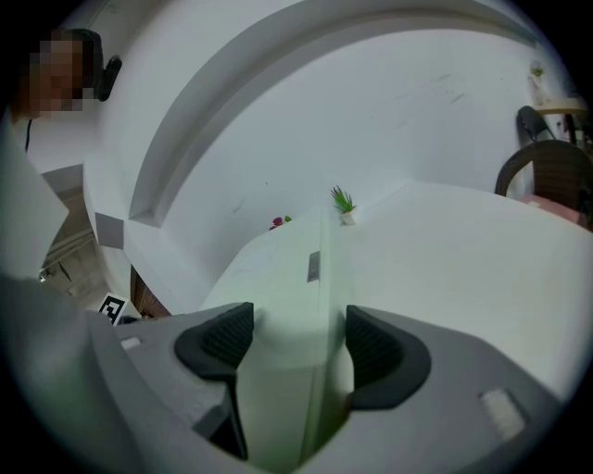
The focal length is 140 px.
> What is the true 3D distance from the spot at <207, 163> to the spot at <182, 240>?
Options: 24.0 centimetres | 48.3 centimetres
48.3 centimetres
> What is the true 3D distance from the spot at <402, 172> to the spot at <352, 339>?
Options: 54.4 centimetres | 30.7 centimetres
54.4 centimetres
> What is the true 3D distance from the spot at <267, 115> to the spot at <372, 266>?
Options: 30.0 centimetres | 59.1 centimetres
59.1 centimetres
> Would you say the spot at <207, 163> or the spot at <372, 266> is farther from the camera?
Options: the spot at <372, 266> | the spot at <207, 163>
the spot at <207, 163>
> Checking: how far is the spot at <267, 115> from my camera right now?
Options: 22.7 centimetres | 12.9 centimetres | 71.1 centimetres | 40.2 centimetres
40.2 centimetres
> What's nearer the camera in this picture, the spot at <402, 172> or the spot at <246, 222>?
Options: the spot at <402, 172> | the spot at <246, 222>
the spot at <402, 172>
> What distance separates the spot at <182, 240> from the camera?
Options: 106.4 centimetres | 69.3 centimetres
69.3 centimetres
